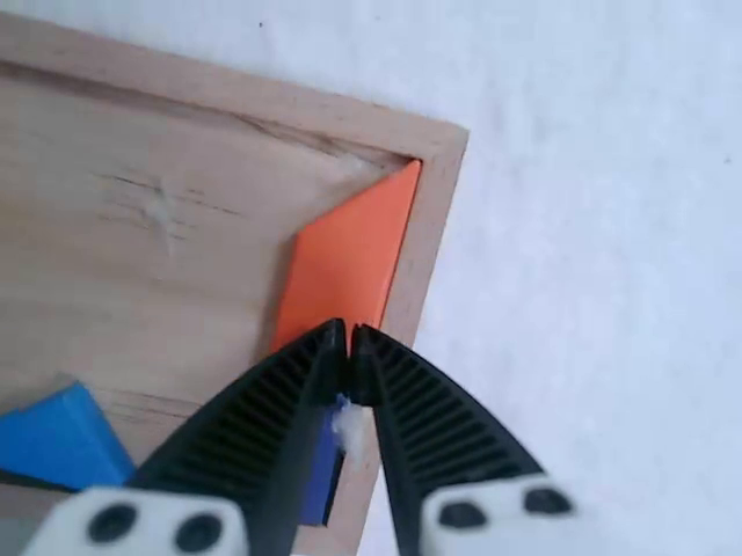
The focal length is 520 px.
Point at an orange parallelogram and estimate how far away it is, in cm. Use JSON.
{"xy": [348, 251], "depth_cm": 12.0}
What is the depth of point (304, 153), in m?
0.123
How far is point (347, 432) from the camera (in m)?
0.128
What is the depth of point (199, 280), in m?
0.126
